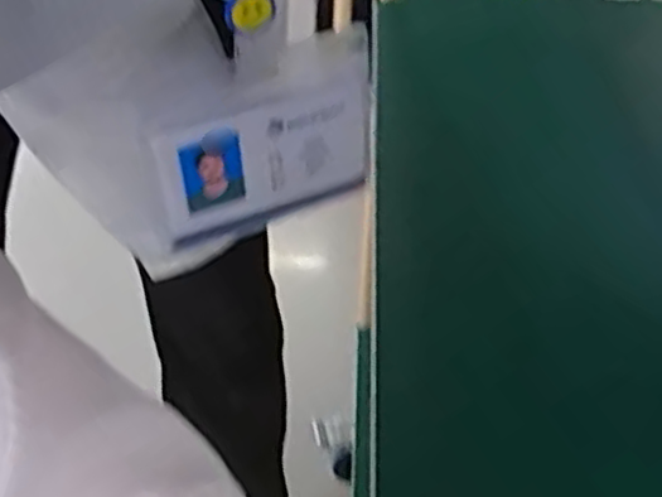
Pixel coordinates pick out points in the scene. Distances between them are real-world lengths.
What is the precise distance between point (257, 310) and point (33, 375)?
51.7cm

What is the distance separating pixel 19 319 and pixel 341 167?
5.85 inches

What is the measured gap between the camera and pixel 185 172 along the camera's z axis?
0.342 m

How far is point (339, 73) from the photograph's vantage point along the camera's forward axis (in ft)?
1.131

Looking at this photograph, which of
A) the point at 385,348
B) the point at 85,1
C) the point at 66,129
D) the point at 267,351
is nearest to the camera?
the point at 85,1

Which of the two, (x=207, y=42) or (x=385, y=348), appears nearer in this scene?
(x=207, y=42)

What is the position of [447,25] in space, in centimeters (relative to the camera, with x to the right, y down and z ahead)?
(10.4, -20.1, 77.2)

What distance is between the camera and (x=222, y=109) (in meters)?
0.329

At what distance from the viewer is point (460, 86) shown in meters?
0.709

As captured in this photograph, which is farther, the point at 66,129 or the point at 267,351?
the point at 267,351

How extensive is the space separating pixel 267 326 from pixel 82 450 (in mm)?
518

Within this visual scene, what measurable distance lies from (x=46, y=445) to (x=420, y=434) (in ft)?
0.735

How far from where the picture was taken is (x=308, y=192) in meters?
0.378

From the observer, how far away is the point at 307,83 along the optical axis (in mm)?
338

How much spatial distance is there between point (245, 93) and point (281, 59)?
1.9cm

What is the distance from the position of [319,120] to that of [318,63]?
27 millimetres

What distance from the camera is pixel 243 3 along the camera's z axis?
302 millimetres

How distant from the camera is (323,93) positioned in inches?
13.60

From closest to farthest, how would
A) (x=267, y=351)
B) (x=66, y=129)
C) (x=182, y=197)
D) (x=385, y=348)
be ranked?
(x=182, y=197), (x=385, y=348), (x=66, y=129), (x=267, y=351)

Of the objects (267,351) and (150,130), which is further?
(267,351)

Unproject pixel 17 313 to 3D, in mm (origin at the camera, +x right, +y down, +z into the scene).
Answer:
(-126, 26, 341)

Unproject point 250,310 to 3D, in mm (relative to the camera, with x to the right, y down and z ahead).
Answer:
(-80, 61, 846)

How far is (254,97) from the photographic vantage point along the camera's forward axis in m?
0.330
